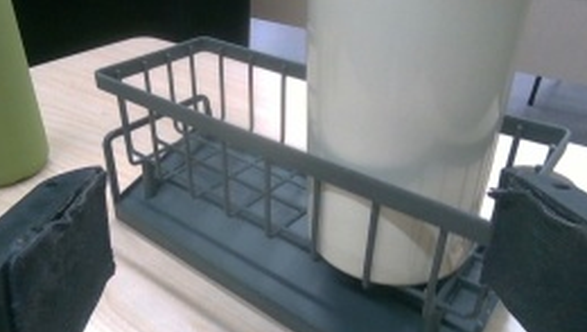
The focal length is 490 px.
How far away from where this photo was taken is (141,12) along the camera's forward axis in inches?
44.36

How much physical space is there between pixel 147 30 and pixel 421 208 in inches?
44.15

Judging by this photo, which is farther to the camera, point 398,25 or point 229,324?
point 229,324

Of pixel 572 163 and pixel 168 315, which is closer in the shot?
pixel 168 315

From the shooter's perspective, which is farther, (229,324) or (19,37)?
(19,37)

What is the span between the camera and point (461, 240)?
0.210m

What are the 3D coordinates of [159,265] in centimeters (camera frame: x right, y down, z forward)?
(-8.0, 5.9, 28.6)

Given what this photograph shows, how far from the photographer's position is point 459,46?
160 mm

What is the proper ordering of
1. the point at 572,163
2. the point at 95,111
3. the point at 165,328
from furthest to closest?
1. the point at 95,111
2. the point at 572,163
3. the point at 165,328

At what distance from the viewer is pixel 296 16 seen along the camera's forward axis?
1848mm

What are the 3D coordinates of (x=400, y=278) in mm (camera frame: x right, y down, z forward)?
(44, 47, 211)

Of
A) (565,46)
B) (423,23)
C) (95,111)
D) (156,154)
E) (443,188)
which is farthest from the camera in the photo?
(565,46)

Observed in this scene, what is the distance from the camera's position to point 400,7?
0.156 m

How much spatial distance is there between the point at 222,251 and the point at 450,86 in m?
0.160

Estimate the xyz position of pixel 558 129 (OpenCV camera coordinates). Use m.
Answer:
(0.115, -0.016, 0.223)

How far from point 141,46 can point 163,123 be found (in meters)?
0.243

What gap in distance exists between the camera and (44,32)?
3.100 ft

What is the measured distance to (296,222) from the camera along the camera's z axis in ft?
0.927

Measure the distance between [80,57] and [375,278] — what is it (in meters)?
0.528

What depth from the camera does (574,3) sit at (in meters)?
1.420

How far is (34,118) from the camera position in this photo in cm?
35.2

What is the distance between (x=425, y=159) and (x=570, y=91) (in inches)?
97.46

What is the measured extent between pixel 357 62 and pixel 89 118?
35.6cm
